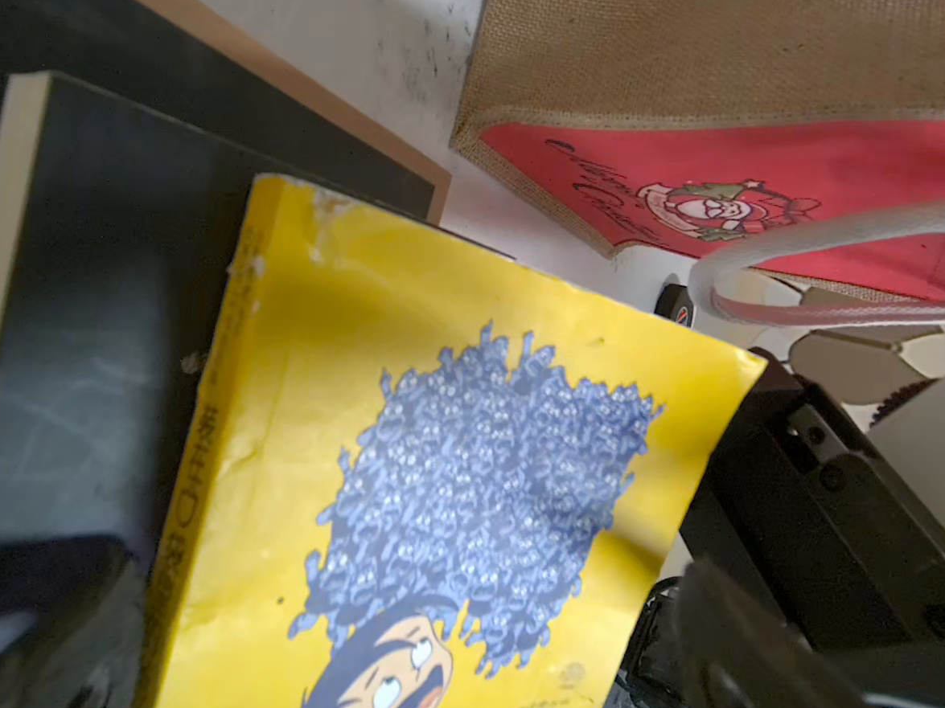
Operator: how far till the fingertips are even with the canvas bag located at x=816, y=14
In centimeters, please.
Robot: about 18.6 centimeters
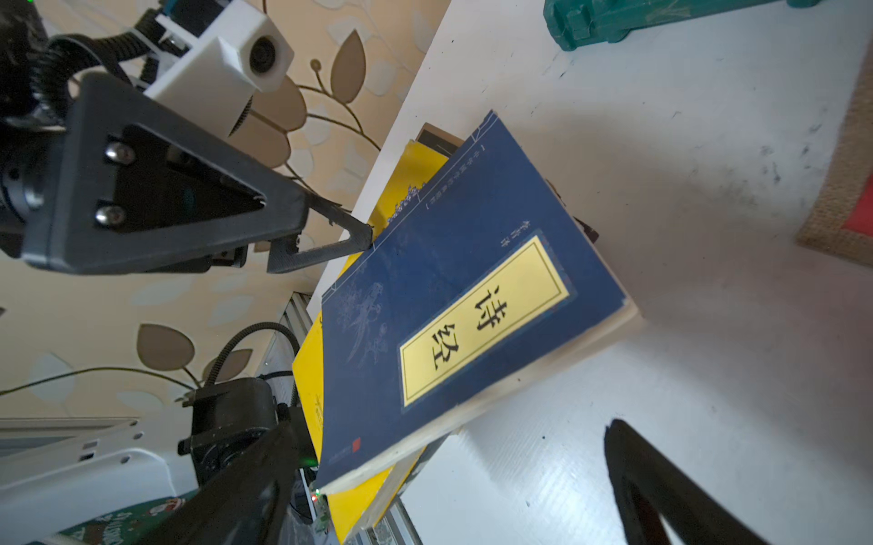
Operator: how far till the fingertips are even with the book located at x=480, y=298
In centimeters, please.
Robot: about 5.0 centimeters
